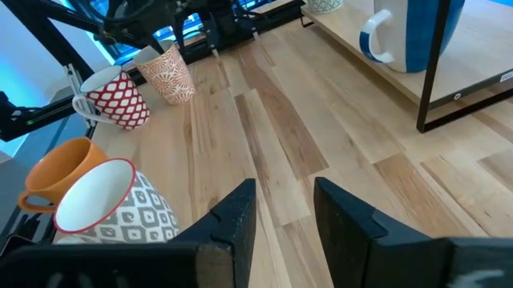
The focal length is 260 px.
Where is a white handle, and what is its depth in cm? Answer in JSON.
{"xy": [381, 16], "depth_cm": 27.1}
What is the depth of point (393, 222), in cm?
6.8
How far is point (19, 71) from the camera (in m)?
2.729
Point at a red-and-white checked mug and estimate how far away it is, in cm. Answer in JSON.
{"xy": [109, 90], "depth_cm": 44.5}
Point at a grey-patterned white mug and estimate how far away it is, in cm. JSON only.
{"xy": [115, 210], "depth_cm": 23.0}
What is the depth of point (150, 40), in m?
0.453
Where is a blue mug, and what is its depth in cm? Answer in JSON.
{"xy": [401, 23], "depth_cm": 26.8}
